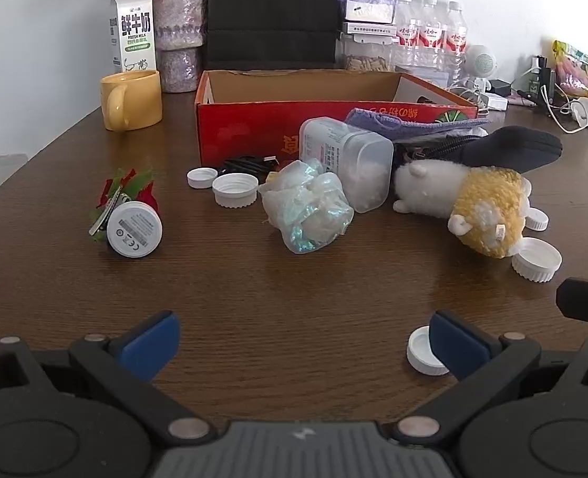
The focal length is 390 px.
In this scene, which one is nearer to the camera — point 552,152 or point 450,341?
point 450,341

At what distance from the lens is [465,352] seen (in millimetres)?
105

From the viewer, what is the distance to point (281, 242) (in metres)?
0.29

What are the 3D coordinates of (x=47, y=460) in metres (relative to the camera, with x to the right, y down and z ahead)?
(-0.039, 0.035, 0.045)

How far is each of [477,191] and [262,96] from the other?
42.5 cm

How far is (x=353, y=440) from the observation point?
0.06 m

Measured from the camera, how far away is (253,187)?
0.34 m

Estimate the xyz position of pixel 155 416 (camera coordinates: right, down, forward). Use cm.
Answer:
(-2.6, 3.3, 6.4)

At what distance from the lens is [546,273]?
24.6 centimetres

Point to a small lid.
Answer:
[422, 349]

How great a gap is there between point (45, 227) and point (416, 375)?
317mm

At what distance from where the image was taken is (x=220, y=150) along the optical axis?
39.1 centimetres

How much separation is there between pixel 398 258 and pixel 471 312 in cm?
6.9

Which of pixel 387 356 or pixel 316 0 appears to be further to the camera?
pixel 316 0

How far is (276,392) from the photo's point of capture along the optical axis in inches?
7.26

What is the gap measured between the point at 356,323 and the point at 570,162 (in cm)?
49.5

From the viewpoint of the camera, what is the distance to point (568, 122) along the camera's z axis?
71.8 centimetres

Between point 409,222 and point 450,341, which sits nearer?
point 450,341
